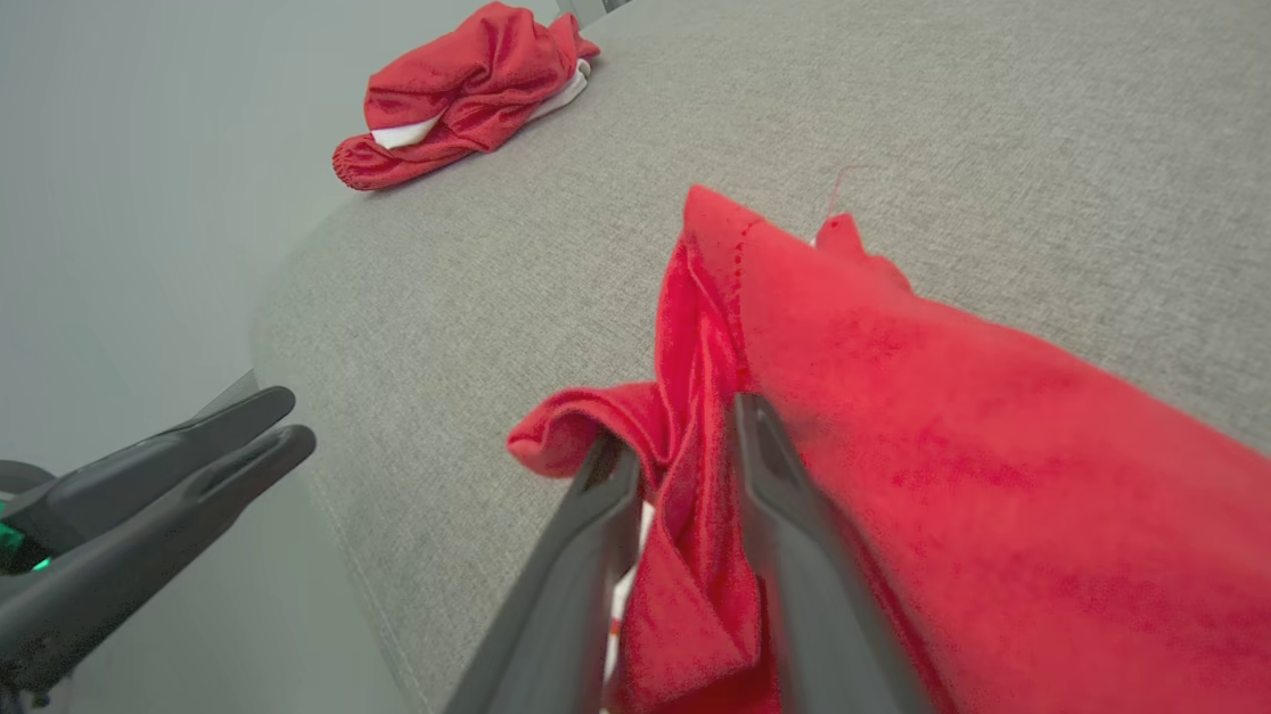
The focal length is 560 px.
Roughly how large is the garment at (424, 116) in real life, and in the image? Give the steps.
Real span ~ 19.2 cm
Edges: (335, 171), (578, 24)
Span in the image = sqrt((578 - 335)**2 + (171 - 24)**2) = 284 px
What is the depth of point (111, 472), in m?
0.173
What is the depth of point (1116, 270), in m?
0.152
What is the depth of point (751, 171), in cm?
24.2
